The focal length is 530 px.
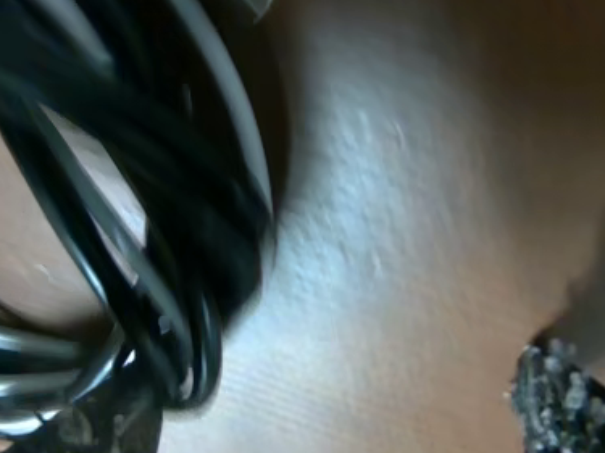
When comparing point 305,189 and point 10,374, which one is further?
point 10,374

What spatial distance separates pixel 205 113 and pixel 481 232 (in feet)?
0.142

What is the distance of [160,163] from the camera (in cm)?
7.1

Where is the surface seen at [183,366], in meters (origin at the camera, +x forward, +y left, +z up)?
(0.090, 0.020, -0.024)

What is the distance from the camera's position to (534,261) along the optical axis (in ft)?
0.257

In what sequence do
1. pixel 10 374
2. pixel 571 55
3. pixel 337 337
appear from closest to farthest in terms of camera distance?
pixel 571 55, pixel 337 337, pixel 10 374

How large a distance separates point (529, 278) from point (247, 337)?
52mm

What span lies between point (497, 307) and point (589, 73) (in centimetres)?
4.1

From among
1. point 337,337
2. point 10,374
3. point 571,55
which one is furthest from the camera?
point 10,374

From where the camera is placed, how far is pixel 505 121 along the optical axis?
0.065 meters

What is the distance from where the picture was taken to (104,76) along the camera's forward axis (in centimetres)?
6.7

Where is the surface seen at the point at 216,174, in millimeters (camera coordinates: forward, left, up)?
(74, 12, 7)

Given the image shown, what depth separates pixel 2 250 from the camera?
9.9 cm

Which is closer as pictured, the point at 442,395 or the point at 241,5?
the point at 241,5

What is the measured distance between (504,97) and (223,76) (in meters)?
0.035

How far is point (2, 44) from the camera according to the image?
0.216 ft

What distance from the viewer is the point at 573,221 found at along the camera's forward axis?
7.3 centimetres

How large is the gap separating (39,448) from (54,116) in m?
0.044

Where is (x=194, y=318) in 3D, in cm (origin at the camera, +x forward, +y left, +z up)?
(8.5, 1.7, -1.5)

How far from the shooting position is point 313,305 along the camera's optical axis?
9.3cm

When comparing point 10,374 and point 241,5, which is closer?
point 241,5

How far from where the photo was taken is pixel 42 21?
6.6 centimetres

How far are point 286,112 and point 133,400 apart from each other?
51 mm
